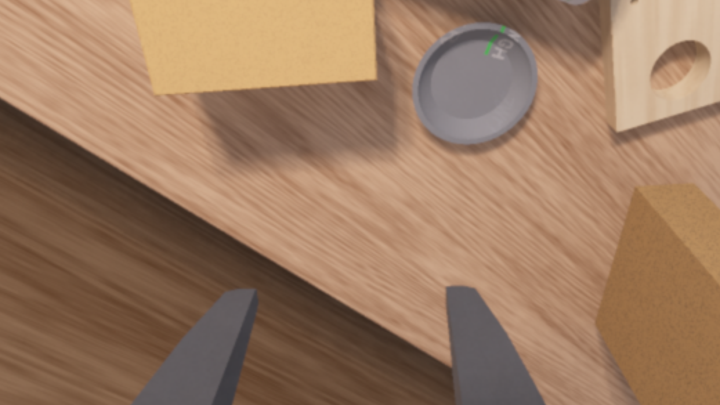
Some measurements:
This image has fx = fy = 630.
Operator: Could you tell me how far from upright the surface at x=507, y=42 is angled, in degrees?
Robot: 48°.
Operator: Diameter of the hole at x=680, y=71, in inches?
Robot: 1.4 in.
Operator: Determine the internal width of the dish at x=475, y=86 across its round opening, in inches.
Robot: 2.4 in.
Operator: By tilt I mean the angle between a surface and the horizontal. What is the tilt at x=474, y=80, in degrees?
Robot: 0°.
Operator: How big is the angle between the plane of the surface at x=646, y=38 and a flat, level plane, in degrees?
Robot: 0°.
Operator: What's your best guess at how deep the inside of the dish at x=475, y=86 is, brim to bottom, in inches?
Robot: 0.3 in.
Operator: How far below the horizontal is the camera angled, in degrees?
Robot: 56°.
